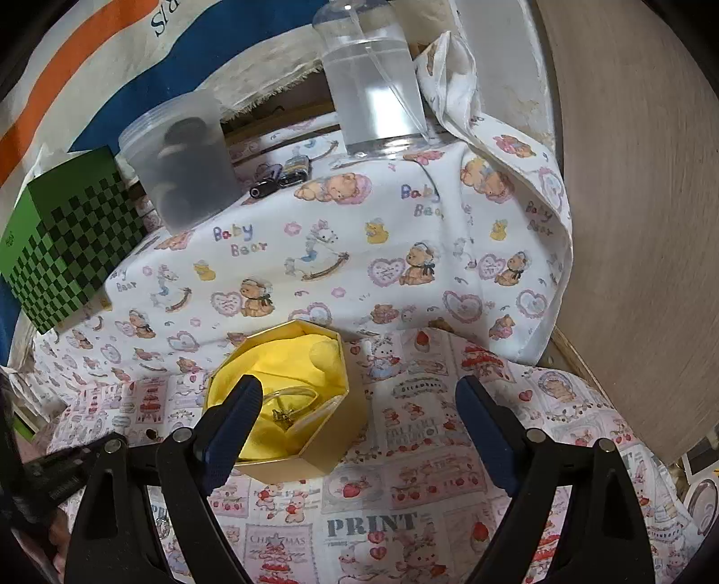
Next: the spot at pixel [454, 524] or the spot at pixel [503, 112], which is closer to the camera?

spot at pixel [454, 524]

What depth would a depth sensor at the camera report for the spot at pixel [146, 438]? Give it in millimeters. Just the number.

198

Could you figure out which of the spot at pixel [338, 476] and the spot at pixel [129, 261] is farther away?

spot at pixel [129, 261]

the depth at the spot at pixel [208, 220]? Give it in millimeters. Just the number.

182

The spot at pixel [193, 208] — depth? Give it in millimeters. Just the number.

178

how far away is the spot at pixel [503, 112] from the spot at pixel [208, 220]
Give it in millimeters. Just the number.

277

